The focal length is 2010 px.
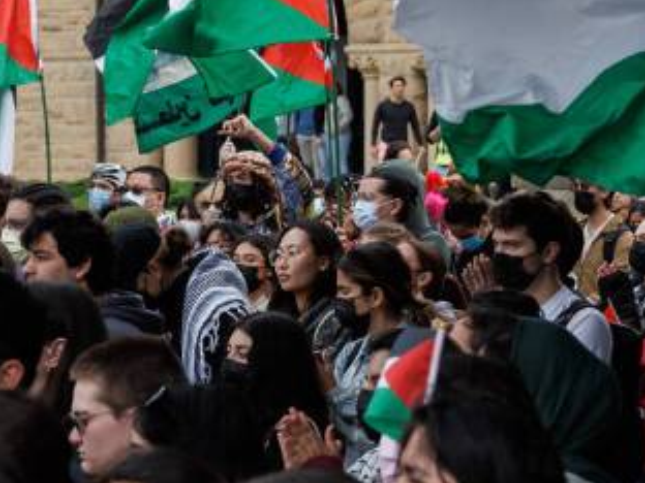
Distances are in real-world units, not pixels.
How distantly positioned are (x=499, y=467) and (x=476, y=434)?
0.09 meters

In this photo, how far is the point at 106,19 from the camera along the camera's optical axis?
12.2 meters

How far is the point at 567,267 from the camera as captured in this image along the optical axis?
24.4 feet

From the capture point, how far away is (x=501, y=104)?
6101 mm

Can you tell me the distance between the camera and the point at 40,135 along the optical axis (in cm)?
2961

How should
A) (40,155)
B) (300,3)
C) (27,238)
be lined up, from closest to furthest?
(27,238), (300,3), (40,155)

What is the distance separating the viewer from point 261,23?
979 centimetres

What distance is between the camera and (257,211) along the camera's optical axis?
11.5 metres

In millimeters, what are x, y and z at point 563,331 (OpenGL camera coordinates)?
(654, -245, -5447)

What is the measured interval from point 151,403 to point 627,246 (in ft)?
19.2

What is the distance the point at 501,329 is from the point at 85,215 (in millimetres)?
2762

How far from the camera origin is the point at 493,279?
7881 mm

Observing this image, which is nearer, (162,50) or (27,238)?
(27,238)

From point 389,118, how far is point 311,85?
1268 cm

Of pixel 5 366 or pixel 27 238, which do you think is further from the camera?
pixel 27 238

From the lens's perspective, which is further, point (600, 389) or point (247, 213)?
point (247, 213)

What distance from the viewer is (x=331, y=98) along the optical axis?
9.54m

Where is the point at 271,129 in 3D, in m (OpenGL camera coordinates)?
(-0.34, 0.75, -13.43)

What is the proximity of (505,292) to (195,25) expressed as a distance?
3.56 meters

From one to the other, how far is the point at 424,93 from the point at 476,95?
19780 mm

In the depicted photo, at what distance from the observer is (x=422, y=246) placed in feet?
26.6

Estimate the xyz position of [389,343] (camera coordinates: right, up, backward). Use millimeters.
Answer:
(223, -340, -6692)

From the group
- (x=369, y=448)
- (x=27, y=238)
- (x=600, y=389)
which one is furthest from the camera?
(x=27, y=238)
